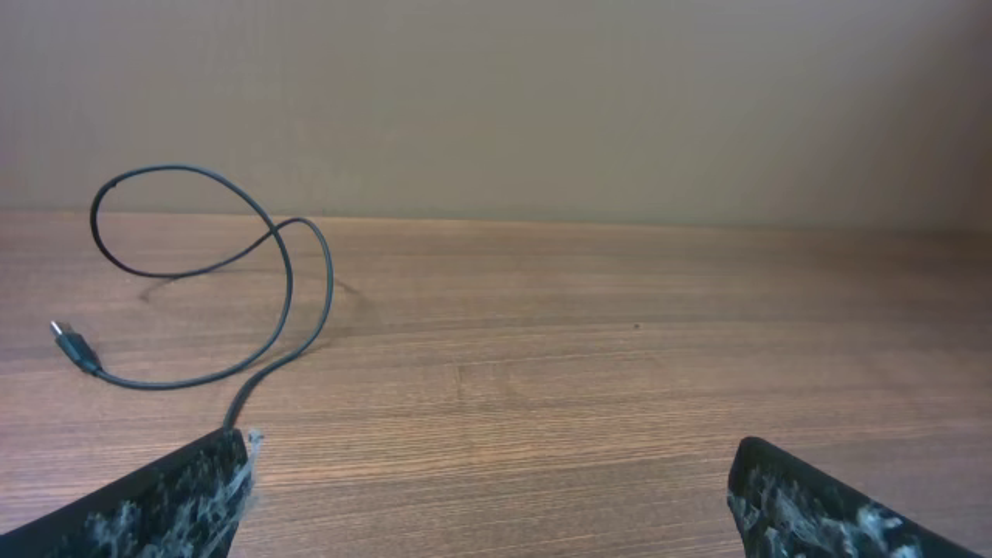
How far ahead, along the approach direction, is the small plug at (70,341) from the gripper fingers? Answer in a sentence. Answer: In the gripper's forward direction, the gap from the tips to the small plug at (70,341) measures 0.210 metres.
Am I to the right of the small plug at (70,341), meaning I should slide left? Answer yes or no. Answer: yes
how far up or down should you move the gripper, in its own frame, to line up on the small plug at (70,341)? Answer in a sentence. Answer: For the arm to point straight at the small plug at (70,341), its up/down shift in the tool frame is 0.112 metres down.
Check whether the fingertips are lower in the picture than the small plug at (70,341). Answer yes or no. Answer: Yes.
